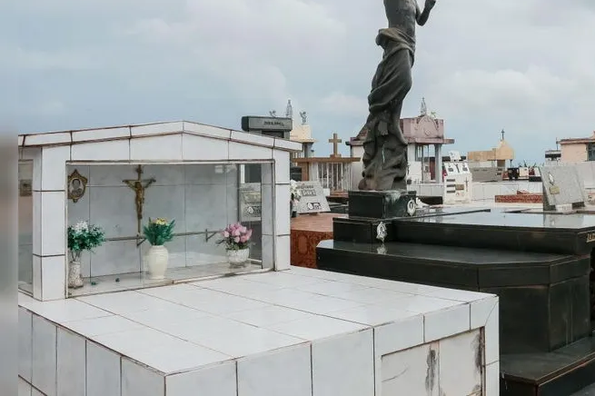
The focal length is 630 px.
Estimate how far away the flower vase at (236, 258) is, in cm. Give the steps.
Endpoints: (227, 257), (249, 257)
Actual size ≈ 23.6 cm
Size in the image = 249 − 227 = 22 px
Distance from the camera = focal length × actual size / size in the image = 630 × 23.6 / 22 = 675.8 cm
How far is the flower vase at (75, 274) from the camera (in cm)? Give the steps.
Endpoints: (75, 260), (76, 288)
Actual size ≈ 25.3 cm
Size in the image = √((76 − 75)² + (288 − 260)²) = 28 px
Distance from the camera = focal length × actual size / size in the image = 630 × 25.3 / 28 = 569.2 cm
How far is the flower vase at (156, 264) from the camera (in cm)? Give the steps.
Endpoints: (157, 245), (157, 279)
Actual size ≈ 34.2 cm
Size in the image = 279 − 245 = 34 px
Distance from the camera = focal length × actual size / size in the image = 630 × 34.2 / 34 = 633.7 cm
